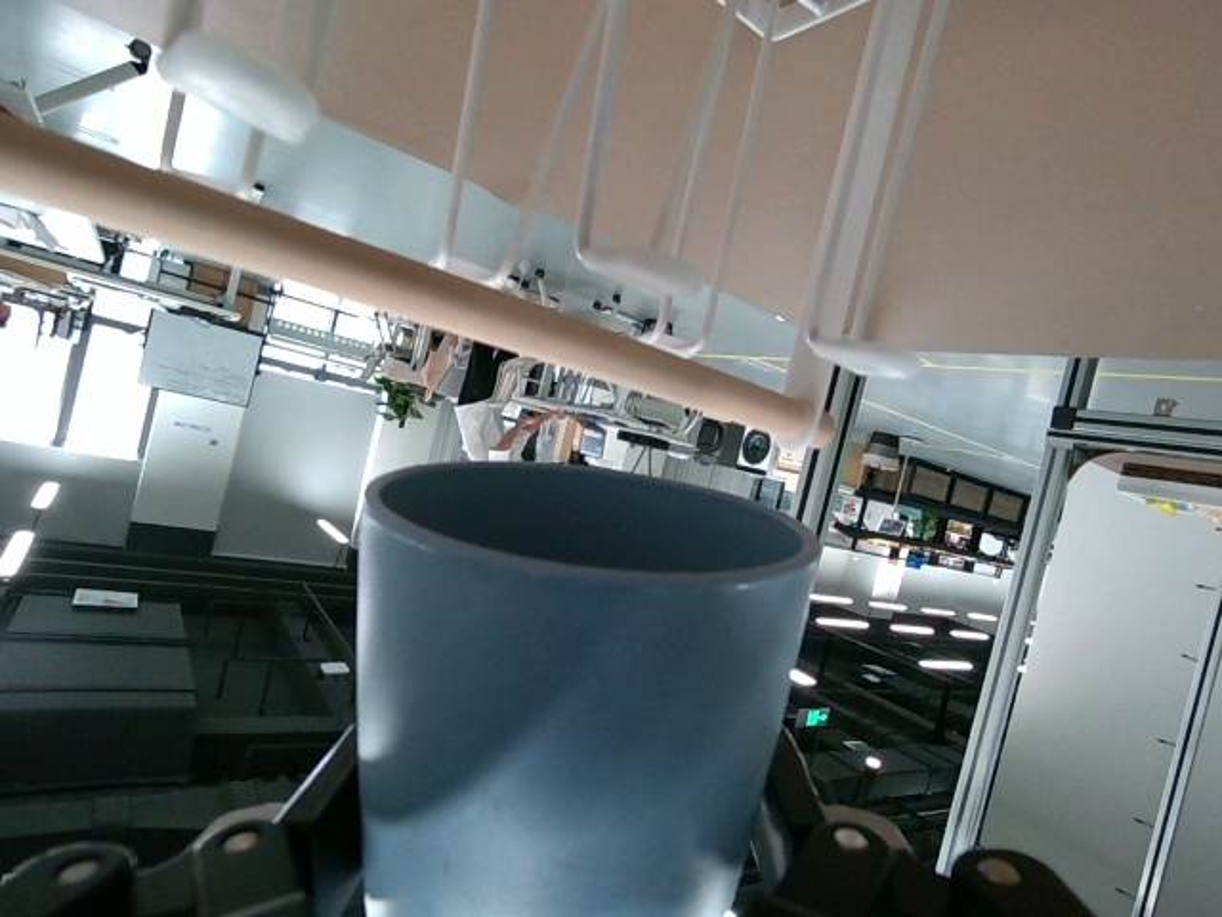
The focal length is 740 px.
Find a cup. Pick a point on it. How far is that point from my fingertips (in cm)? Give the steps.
Where the fingertips would meet: pixel (570, 746), depth ≈ 16.4 cm
Cup: pixel (579, 635), depth ≈ 9.2 cm
Ahead = object depth − fingertip depth = 9.2 − 16.4 = -7.2 cm
Right of the fingertips ≈ 0.6 cm
Down from the fingertips ≈ -4.1 cm
Total distance = √(ahead² + right² + down²) = √((-7.2)² + 0.6² + (-4.1)²) = 8.3 cm
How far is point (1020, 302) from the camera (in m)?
0.59
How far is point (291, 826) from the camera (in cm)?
11.5
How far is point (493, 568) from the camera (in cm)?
9.1
